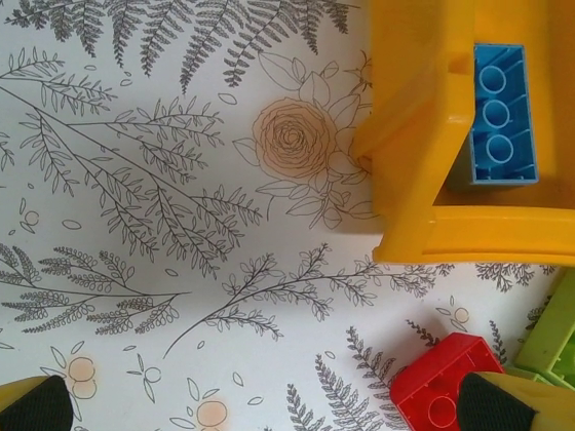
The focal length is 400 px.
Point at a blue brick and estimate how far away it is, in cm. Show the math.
Position in the image: (503, 113)
Edges: (500, 44), (504, 185)
Apparent span = √((504 − 500)² + (185 − 44)²) = 141 px
True span ≈ 6.3 cm
Depth = focal length × true span ÷ apparent span = 400 × 6.3 ÷ 141 = 17.9 cm
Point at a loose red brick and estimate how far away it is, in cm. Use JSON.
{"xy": [442, 395], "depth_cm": 16.4}
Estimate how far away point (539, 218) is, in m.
0.156
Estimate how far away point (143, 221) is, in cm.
17.6
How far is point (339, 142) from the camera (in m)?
0.191
